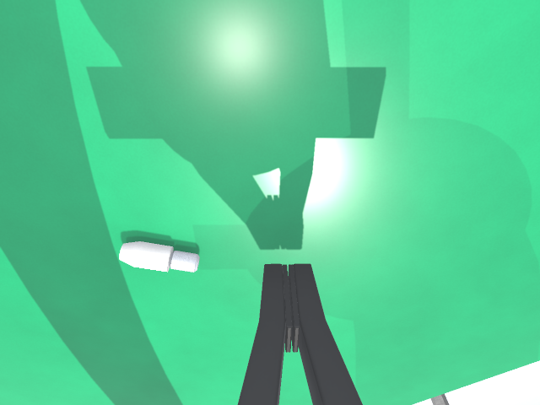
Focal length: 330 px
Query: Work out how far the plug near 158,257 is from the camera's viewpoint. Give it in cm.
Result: 15.6 centimeters
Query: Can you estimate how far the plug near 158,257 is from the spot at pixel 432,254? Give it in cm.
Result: 13.9 centimeters
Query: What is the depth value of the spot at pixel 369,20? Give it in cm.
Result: 11.0 centimeters
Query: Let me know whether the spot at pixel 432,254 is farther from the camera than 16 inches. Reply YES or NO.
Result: NO
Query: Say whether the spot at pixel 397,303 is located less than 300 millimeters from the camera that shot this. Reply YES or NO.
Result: YES
